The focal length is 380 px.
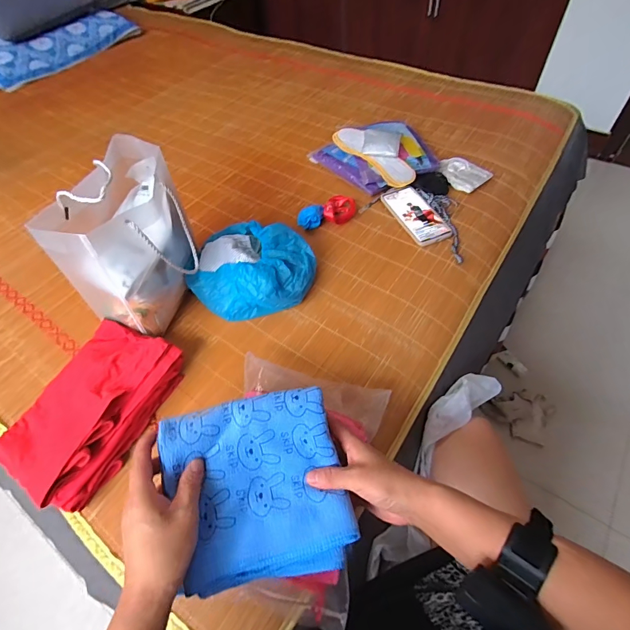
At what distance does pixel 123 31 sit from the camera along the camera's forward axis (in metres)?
1.544

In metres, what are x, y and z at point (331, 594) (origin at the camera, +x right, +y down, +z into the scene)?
(0.019, 0.319, 0.436)

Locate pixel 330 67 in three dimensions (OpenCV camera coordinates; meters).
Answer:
(0.053, -0.863, 1.334)

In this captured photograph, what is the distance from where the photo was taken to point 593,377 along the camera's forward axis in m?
1.401

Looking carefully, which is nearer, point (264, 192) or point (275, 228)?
point (275, 228)

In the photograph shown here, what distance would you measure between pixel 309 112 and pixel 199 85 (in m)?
0.453

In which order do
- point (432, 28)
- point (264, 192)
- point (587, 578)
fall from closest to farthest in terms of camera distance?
point (587, 578) → point (264, 192) → point (432, 28)

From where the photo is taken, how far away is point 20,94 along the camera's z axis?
1317 millimetres

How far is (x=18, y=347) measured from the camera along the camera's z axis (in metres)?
0.666

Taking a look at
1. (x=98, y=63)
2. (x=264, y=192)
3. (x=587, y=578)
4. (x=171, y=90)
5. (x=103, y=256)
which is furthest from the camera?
(x=98, y=63)

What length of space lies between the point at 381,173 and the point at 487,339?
42.9 centimetres

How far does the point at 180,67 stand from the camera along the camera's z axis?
1.414m

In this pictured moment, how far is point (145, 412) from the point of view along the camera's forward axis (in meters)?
0.550

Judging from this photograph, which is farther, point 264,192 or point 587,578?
point 264,192

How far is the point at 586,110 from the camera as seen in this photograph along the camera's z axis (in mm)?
1768

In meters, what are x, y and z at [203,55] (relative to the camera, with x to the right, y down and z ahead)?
(-0.425, -0.991, 1.457)

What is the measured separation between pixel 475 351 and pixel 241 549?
1.785 ft

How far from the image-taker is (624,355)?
1.324 metres

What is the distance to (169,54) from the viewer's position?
4.864 ft

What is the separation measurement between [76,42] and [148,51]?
0.869 feet

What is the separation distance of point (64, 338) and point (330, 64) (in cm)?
125.5

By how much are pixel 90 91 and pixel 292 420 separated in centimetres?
148.8

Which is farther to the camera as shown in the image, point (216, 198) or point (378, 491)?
point (216, 198)
